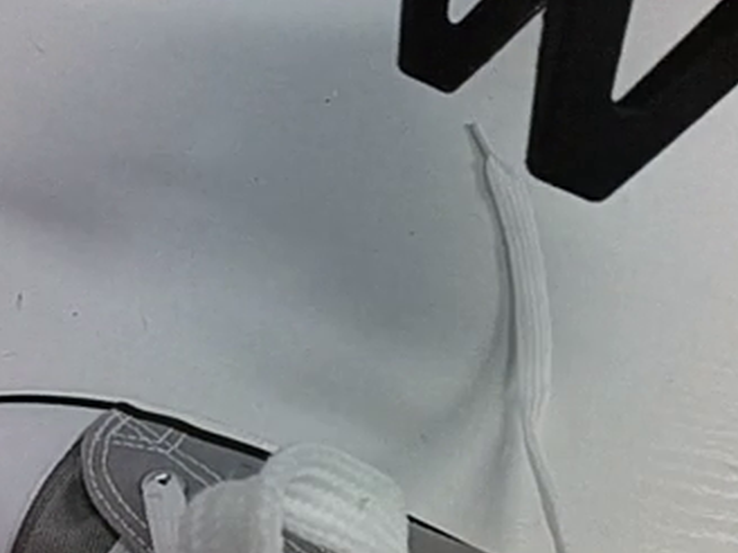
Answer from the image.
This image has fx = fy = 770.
Query: Depth-wise, how much farther is the spot at (142,178) than the spot at (77,443) (centimeters)? Round it. Spell it out.
Result: Ten centimetres
Query: Depth-wise, how much farther is the spot at (480,165) than the spot at (518,381) (centimeters)? Round it. Spell it out.
Result: Five centimetres
Query: Depth-wise, how much farther is the spot at (376,61) than the spot at (511,275) (centimeters)? Round it. Spell it out.
Result: Six centimetres
